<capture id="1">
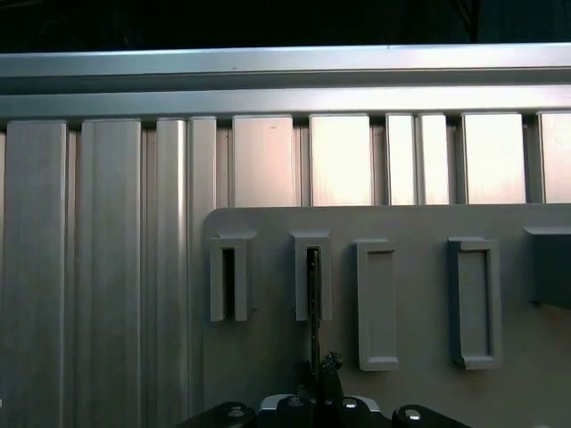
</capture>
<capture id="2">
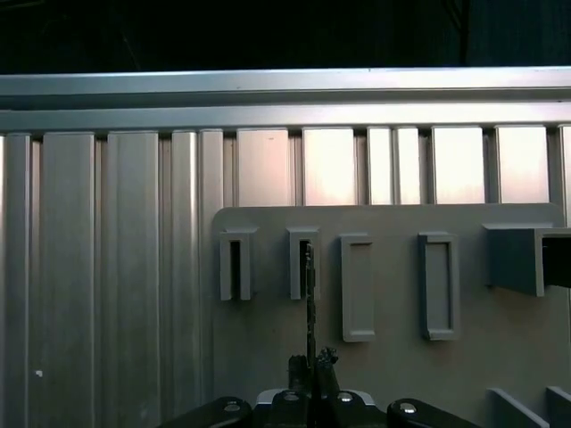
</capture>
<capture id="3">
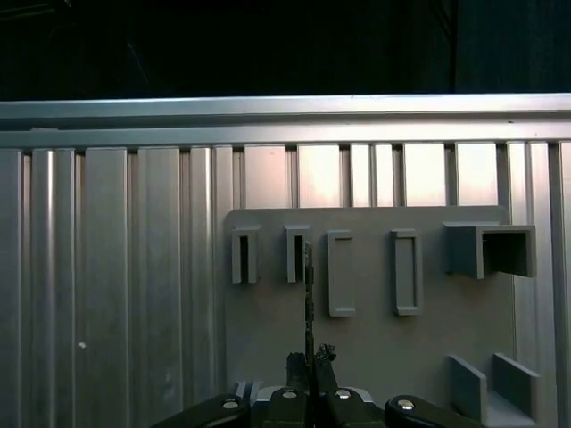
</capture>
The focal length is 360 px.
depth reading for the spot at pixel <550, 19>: 109.2 cm
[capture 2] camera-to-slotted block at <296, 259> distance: 18.8 cm
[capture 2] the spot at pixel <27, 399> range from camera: 20.9 cm
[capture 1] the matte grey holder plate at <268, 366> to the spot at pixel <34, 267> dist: 12.9 cm
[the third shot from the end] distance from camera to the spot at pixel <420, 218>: 17.3 cm
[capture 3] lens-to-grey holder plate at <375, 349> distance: 25.3 cm
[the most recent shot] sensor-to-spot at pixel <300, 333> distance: 25.3 cm
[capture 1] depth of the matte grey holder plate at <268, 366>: 17.1 cm
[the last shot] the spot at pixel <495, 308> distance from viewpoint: 25.5 cm
